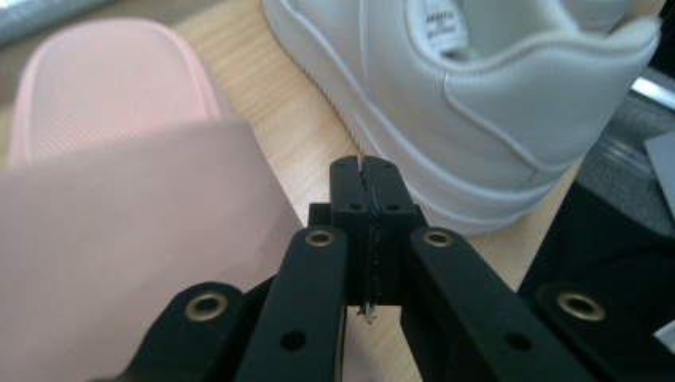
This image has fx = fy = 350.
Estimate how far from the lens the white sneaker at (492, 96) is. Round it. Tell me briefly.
In camera coordinates, the white sneaker at (492, 96) has a depth of 11 centimetres.
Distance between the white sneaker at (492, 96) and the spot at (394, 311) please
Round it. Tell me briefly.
The white sneaker at (492, 96) and the spot at (394, 311) are 9 centimetres apart.
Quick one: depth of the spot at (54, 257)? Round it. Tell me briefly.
In camera coordinates, the spot at (54, 257) has a depth of 14 centimetres.
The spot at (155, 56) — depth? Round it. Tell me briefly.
From where the picture was taken, the spot at (155, 56) is about 17 centimetres away.
